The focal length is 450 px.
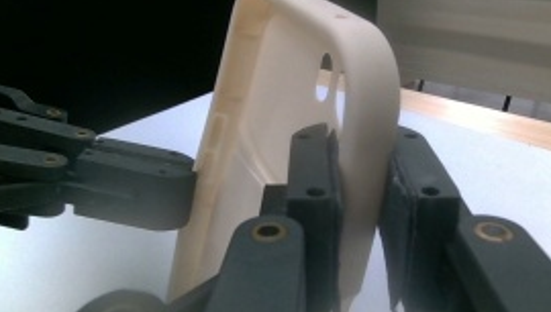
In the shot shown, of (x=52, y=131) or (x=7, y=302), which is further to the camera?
(x=7, y=302)

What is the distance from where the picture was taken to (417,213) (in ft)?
0.24

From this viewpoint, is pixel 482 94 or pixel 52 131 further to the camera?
pixel 482 94

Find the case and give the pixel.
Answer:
[290,125]

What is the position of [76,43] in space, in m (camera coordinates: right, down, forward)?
(-0.556, -0.318, 1.282)

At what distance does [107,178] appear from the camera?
15.4cm

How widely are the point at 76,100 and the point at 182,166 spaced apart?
129.9 cm

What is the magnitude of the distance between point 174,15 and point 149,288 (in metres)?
1.30

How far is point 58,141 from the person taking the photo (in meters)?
0.16

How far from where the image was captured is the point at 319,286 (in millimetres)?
80

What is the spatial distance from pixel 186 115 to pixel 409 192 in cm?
50.7

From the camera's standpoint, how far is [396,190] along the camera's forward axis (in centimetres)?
8.0

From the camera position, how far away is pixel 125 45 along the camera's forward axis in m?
1.38

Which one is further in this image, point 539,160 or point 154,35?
point 154,35

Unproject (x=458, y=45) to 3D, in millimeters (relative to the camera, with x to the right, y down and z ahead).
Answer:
(654, -394, 1518)

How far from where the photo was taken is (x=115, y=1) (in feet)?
4.32

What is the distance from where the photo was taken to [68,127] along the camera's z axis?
0.17m

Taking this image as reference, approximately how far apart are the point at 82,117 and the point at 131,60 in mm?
225
